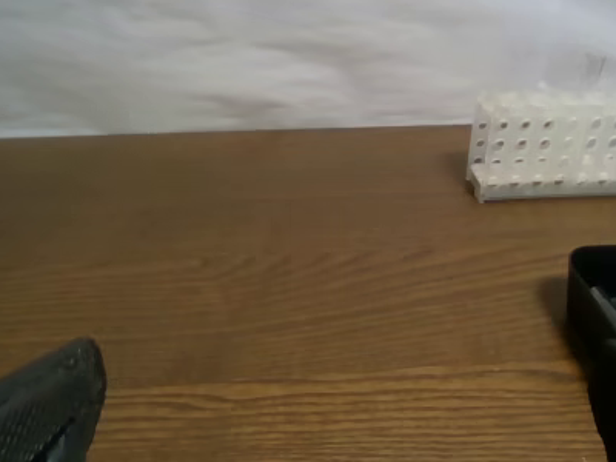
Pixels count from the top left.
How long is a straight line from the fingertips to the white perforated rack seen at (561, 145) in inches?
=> 16.7 in
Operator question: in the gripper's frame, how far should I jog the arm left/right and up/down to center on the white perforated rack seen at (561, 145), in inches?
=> 7.6 in right, 3.8 in down
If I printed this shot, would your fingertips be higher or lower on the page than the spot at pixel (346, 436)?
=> higher
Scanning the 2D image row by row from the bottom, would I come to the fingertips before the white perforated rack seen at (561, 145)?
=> yes
